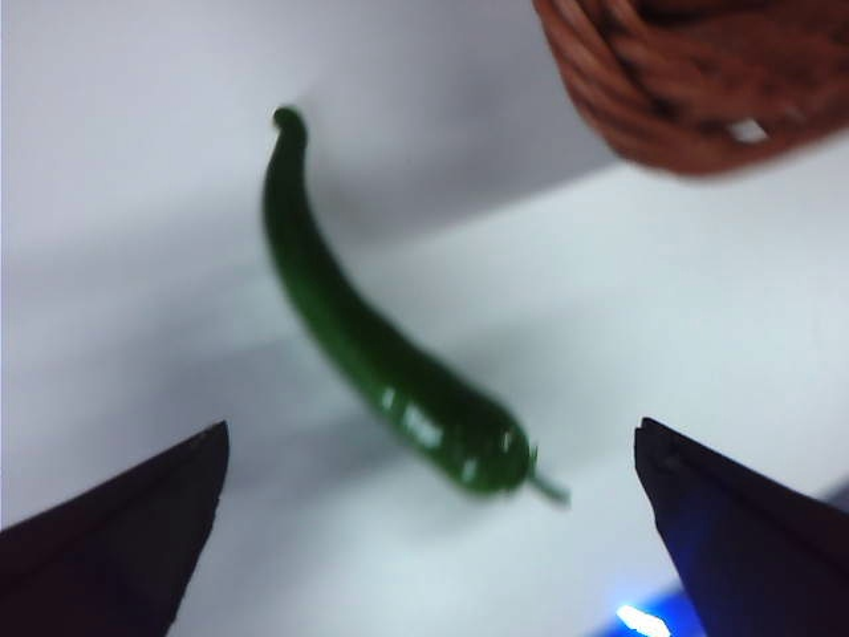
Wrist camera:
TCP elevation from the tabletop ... 92mm
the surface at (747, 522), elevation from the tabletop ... 153mm
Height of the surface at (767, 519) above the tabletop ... 156mm
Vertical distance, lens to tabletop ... 224mm
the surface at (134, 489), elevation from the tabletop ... 134mm
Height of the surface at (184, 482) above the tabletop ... 125mm
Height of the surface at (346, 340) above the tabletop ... 29mm
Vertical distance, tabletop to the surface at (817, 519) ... 160mm
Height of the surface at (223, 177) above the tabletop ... 0mm
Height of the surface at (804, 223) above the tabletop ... 0mm
